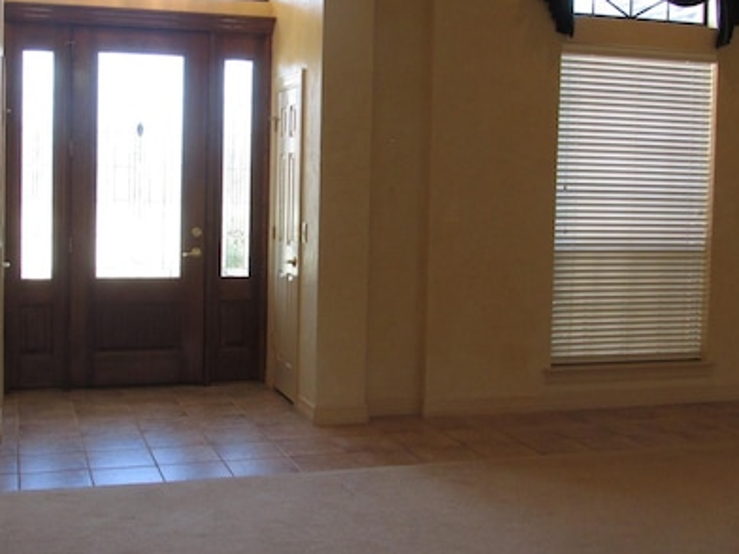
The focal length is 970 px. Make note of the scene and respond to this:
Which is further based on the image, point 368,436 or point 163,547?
point 368,436

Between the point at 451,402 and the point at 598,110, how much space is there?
2.07 meters

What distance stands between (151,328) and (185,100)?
1.55m

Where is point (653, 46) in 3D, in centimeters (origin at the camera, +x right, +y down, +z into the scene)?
(182, -149, 623)

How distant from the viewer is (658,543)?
13.2ft

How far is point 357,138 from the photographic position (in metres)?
5.60

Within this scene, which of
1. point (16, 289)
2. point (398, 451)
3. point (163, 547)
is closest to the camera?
point (163, 547)

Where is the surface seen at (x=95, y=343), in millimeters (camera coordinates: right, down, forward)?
(-1817, 442, 6410)

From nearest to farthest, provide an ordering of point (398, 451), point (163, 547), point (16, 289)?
point (163, 547)
point (398, 451)
point (16, 289)

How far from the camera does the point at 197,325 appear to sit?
6580 mm

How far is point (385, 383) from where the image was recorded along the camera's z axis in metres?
5.88

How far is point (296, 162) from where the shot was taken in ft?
19.7

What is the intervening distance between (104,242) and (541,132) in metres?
2.91

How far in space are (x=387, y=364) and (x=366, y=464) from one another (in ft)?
3.34

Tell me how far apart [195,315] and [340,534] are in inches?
114

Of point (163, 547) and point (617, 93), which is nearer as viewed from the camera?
point (163, 547)

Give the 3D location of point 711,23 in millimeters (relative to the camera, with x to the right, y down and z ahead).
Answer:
(2262, -1678, 6414)

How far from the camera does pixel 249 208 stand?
664 cm

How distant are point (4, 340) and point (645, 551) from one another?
4.18m

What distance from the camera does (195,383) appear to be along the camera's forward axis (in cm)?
661

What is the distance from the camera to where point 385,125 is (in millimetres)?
5746

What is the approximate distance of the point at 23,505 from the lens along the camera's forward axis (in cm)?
417
